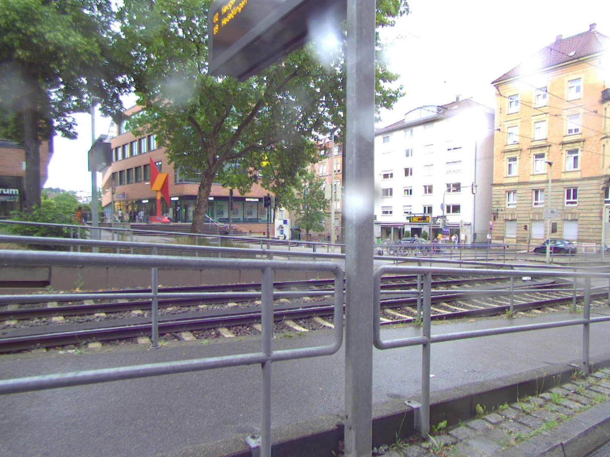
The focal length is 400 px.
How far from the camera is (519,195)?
48347 millimetres

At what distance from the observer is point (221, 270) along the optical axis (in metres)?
11.4

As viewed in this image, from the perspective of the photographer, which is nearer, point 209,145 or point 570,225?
point 209,145

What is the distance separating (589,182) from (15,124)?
4873 centimetres

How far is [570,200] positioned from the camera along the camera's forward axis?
4495cm

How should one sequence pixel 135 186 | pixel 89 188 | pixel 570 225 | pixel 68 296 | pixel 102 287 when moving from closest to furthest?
pixel 68 296 < pixel 102 287 < pixel 89 188 < pixel 570 225 < pixel 135 186

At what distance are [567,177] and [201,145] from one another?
41441 mm

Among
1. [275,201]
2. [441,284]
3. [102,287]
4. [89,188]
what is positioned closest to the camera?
[102,287]

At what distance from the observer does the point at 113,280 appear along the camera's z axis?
32.0 feet

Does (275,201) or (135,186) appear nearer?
(275,201)

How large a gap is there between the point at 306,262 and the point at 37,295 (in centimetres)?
806

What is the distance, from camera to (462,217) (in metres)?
54.4

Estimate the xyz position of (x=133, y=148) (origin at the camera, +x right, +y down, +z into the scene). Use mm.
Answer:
(-21663, -9657, 50350)

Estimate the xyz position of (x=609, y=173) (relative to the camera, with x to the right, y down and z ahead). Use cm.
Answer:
(3054, -524, 4177)

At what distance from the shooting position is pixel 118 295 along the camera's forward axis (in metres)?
8.70

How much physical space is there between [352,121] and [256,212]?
46905mm

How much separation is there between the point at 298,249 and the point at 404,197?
6006 centimetres

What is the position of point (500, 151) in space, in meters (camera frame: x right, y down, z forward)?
(23.64, -8.93, 49.96)

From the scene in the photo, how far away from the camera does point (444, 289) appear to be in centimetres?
1152

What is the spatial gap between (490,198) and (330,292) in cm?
4702

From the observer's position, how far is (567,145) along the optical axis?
4427 cm

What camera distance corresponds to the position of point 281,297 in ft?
30.2

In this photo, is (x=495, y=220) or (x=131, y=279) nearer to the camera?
(x=131, y=279)
